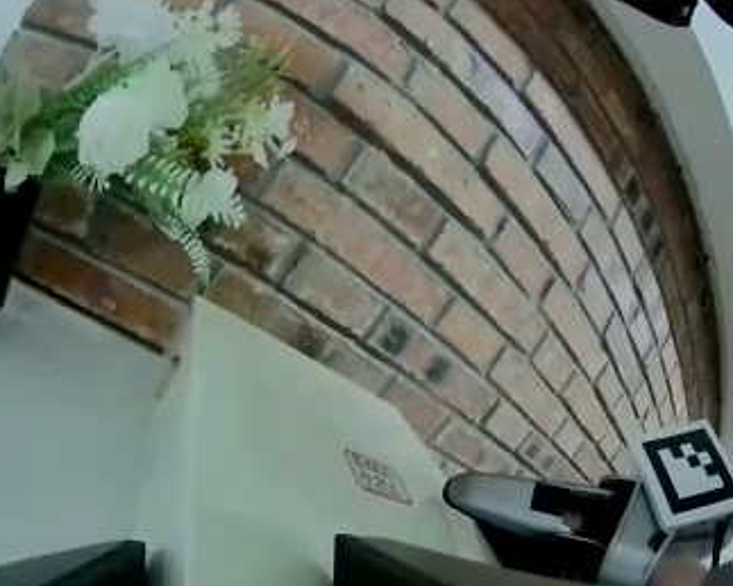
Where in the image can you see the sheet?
(255, 503)

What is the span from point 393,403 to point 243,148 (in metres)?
0.344

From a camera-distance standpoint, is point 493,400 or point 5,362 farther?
point 493,400

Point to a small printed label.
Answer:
[375, 473]

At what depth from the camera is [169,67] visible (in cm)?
15.9

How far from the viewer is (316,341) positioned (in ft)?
1.245

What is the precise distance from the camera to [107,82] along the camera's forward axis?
0.144m

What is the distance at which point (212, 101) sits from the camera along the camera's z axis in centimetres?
18.9

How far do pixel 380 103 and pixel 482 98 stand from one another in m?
0.132

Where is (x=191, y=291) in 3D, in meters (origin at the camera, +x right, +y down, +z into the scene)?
(-0.170, -0.007, 0.313)

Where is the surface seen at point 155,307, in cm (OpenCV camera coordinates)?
(-20.7, 0.7, 30.0)

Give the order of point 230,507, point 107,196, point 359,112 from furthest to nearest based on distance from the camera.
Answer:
point 359,112 > point 107,196 > point 230,507

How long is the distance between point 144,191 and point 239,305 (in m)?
0.189

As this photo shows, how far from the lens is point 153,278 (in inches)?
11.62

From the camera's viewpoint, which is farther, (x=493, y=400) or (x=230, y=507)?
(x=493, y=400)

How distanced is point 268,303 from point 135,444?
201 mm

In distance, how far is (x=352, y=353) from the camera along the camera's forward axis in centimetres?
40.1

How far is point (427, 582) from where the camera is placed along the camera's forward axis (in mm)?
55

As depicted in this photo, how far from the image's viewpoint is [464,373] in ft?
1.561
